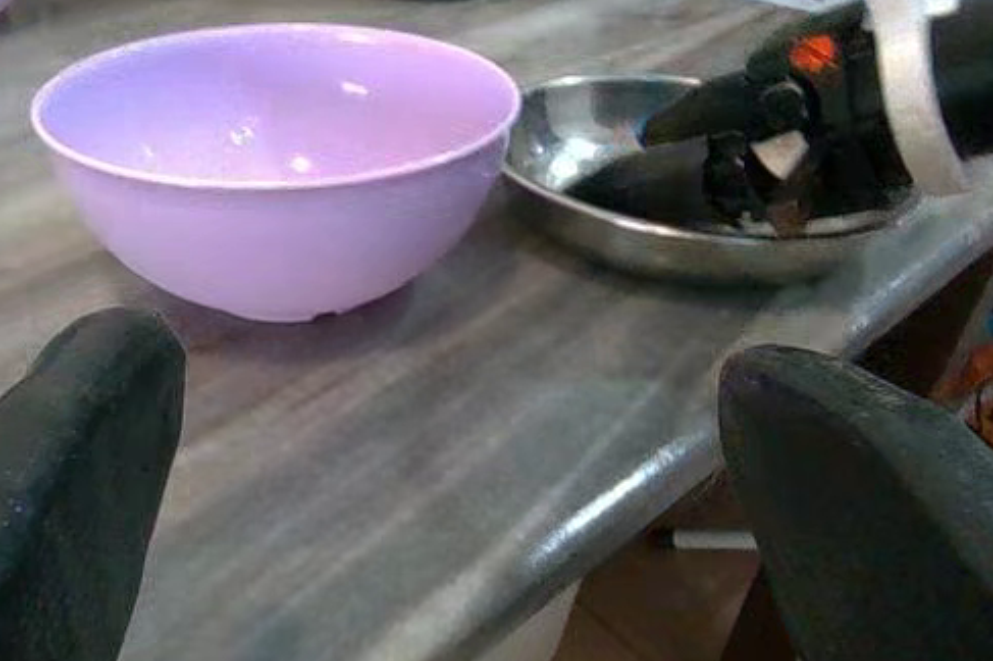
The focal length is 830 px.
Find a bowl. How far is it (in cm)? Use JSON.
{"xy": [276, 156], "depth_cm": 30.5}
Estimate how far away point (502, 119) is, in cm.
24.5
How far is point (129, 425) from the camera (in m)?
0.081
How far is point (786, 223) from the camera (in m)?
0.265
